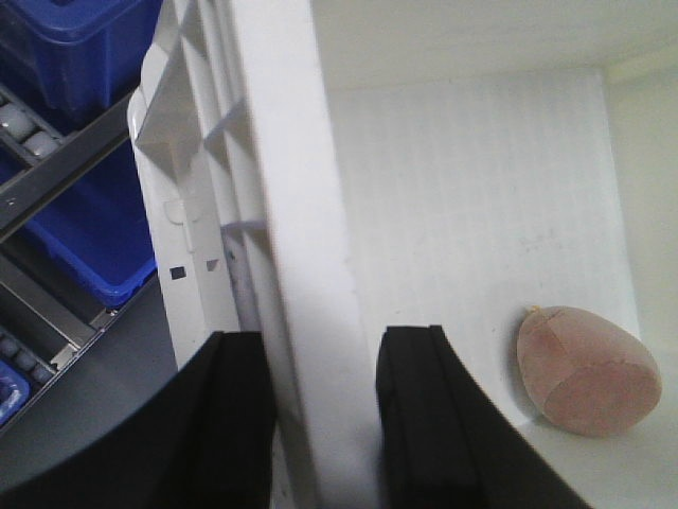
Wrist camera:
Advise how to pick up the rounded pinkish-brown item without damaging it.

Grip it gently around its sides

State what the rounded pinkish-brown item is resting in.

It is resting inside a white plastic bin.

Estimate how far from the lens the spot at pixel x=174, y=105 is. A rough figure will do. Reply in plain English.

It's 213 mm away.

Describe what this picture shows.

Dark gripper fingers are poised over the rim of a white plastic bin holding a rounded pinkish-brown item, with blue bins and metal rails off to the left.

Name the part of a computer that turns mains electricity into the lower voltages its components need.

The power supply unit

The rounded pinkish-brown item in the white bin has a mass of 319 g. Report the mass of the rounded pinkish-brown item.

319 g

